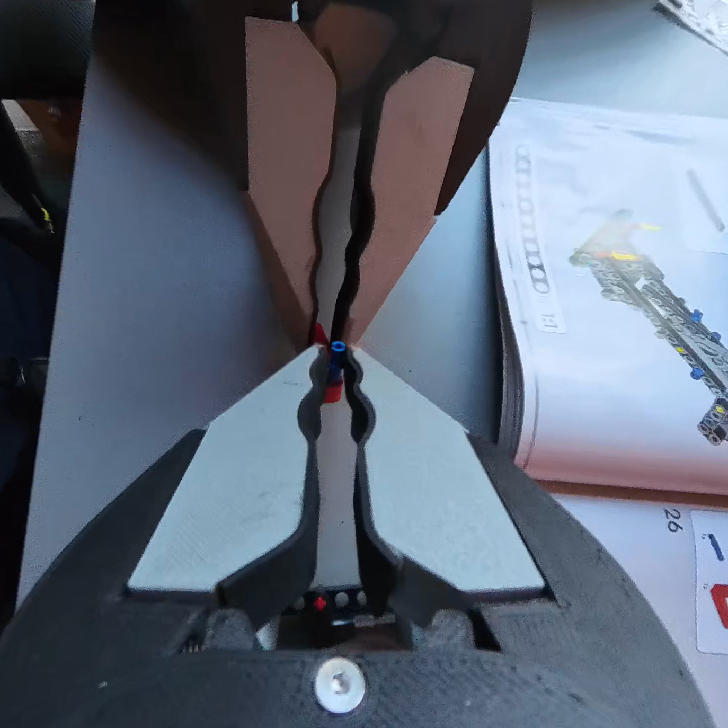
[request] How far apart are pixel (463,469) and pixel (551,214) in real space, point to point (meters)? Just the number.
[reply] 0.172
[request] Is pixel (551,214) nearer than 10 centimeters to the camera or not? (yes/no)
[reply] no
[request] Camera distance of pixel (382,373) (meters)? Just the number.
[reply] 0.119
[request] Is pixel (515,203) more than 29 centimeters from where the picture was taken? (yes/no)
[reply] no
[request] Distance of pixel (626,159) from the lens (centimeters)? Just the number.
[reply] 23.2
